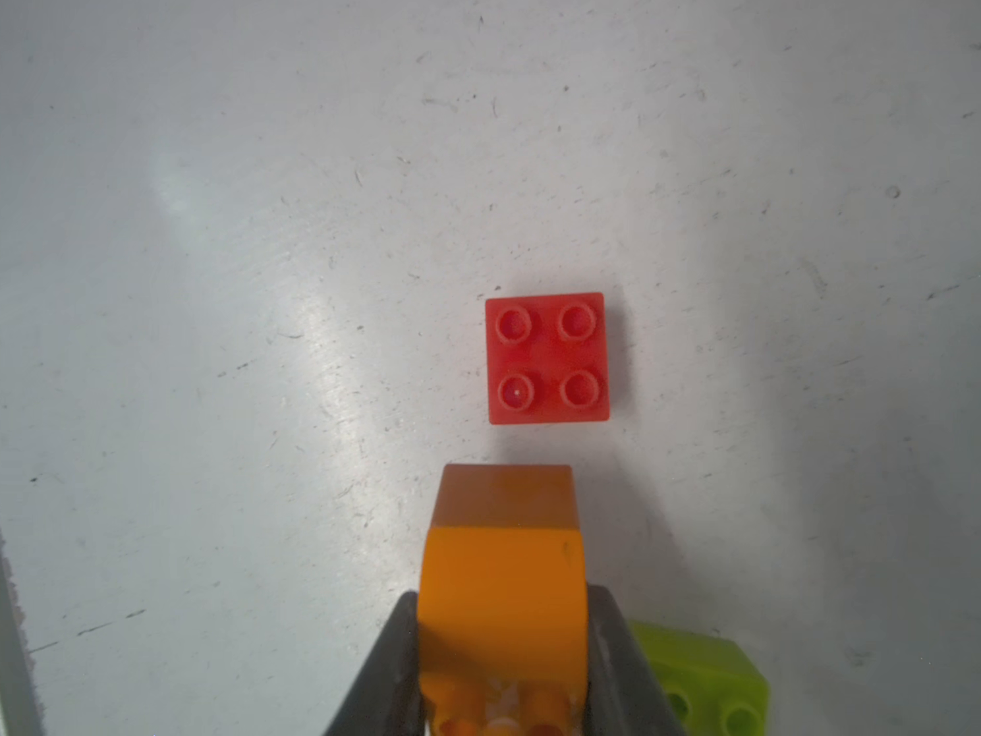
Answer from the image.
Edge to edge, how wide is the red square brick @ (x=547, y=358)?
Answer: 3.1 cm
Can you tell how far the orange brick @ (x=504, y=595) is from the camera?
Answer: 7.8 cm
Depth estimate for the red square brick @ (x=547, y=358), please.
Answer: 11.4 cm
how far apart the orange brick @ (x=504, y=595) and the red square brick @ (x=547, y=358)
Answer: 5.5 cm
